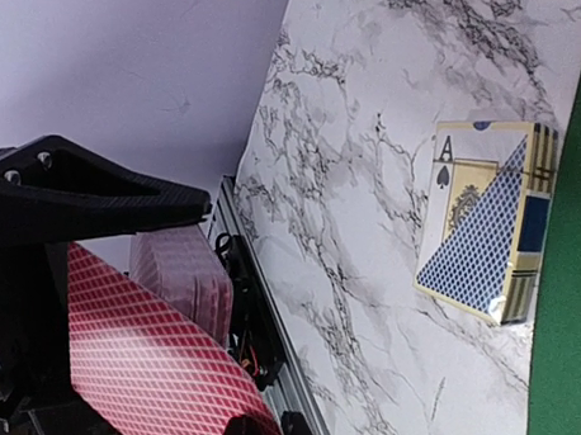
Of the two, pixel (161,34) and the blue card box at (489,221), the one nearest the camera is the blue card box at (489,221).
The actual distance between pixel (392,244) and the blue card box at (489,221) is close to 9.9 centimetres.
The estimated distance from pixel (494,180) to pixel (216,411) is 15.5 centimetres.
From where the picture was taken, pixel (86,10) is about 43.6 centimetres away.
